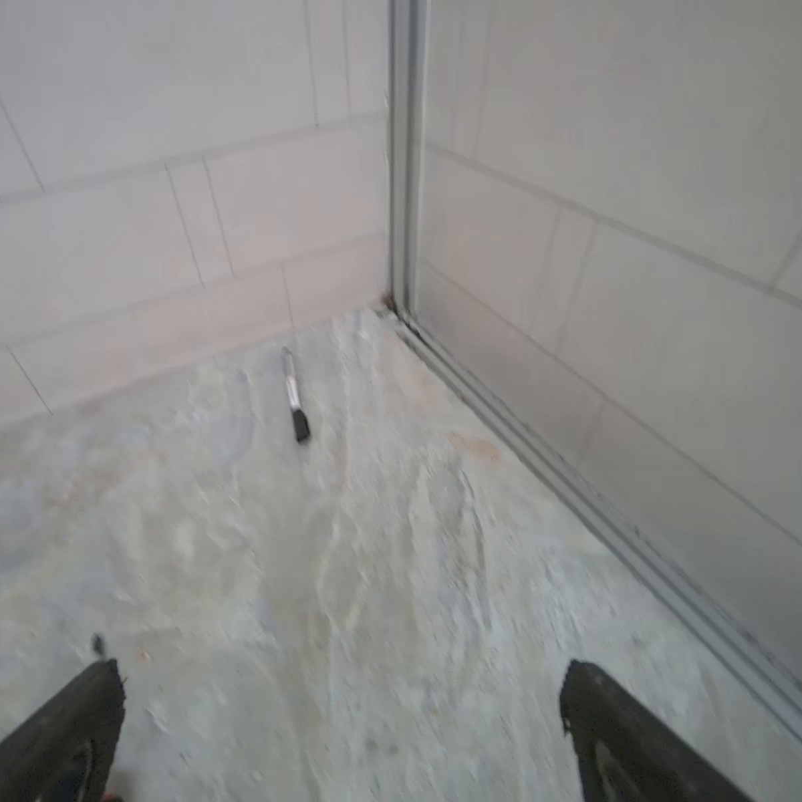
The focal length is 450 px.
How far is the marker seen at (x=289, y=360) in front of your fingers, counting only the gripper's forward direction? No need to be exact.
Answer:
About 390 millimeters, forward only.
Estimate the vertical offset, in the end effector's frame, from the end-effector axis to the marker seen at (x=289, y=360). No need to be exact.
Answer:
Shift 80 millimeters down.
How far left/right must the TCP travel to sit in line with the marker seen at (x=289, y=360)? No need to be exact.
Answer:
Just about 68 millimeters to the left.
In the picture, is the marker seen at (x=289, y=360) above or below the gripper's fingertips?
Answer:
In the picture, the marker seen at (x=289, y=360) is above the gripper's fingertips.
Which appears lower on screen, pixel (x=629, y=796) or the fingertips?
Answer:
Pixel (x=629, y=796) is lower in the image.
